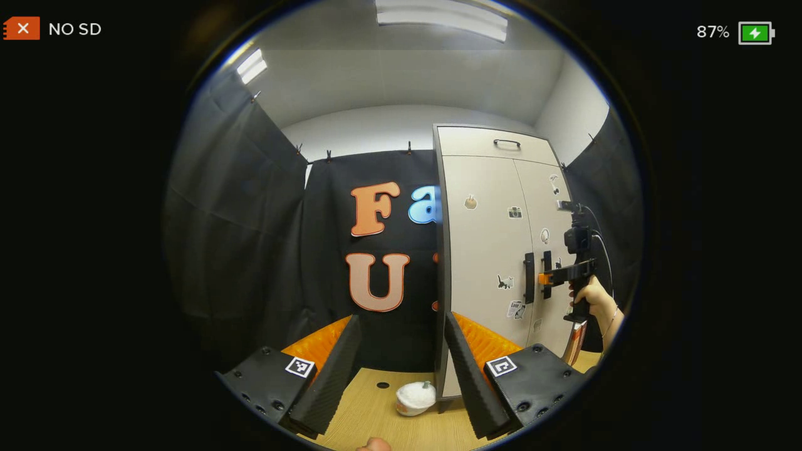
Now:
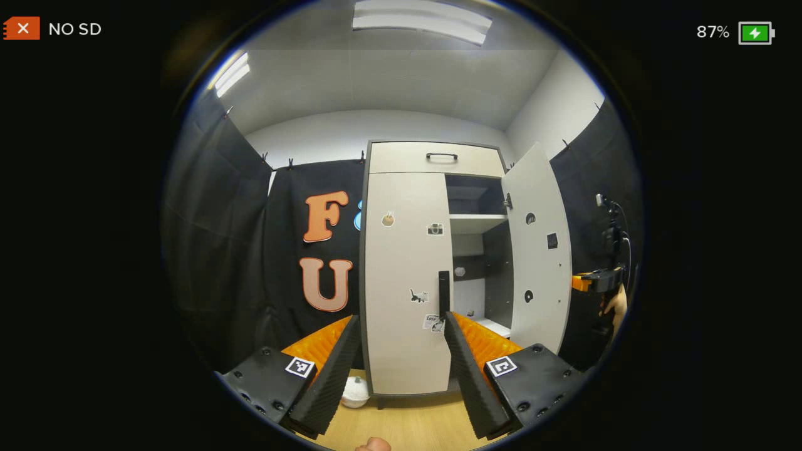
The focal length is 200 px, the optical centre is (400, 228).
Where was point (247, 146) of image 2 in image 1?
[279, 134]
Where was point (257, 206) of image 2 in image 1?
[292, 199]
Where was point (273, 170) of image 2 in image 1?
[309, 163]
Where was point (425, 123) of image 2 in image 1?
[457, 119]
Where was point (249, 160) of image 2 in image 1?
[282, 150]
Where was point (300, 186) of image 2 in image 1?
[342, 178]
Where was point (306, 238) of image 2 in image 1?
[353, 232]
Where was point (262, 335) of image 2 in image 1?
[297, 337]
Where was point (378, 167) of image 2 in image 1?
[450, 150]
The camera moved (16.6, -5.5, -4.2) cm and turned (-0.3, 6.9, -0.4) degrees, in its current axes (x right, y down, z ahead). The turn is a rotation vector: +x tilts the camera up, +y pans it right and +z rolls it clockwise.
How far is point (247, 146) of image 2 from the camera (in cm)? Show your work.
Same point in image 1: (279, 134)
Lens distortion: too large to triangulate
Estimated depth ≈ 102.9 cm
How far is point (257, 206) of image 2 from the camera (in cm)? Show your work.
Same point in image 1: (292, 199)
Lens distortion: too large to triangulate
Estimated depth ≈ 121.9 cm
